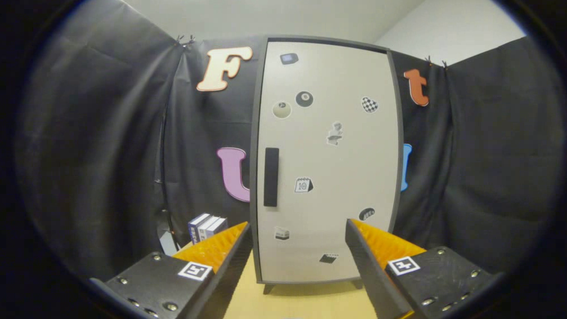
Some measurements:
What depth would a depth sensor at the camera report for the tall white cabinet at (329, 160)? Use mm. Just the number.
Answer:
411
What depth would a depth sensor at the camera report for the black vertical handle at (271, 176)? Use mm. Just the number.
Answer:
406
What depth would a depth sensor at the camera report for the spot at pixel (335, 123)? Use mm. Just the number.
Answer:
407
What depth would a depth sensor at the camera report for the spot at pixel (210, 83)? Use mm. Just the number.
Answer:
870
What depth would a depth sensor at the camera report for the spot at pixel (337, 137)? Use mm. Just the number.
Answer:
408
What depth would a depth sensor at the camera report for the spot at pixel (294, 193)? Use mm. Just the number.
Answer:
418
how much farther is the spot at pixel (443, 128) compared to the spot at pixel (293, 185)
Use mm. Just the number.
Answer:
338
